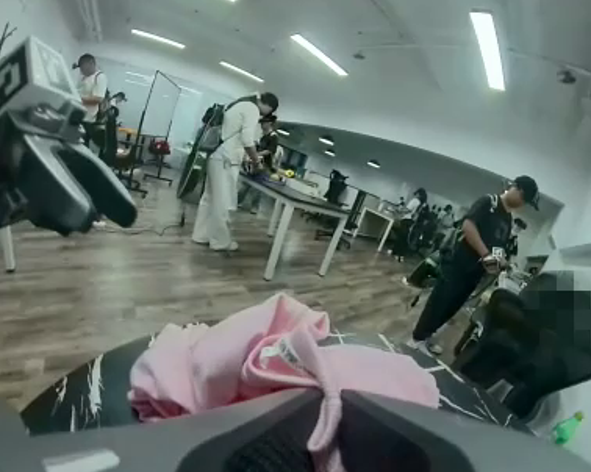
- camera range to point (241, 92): 18 ft
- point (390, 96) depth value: 13 ft
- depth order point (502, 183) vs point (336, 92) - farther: point (336, 92)
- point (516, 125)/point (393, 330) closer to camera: point (393, 330)
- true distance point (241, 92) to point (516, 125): 19 ft
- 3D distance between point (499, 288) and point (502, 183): 12 ft
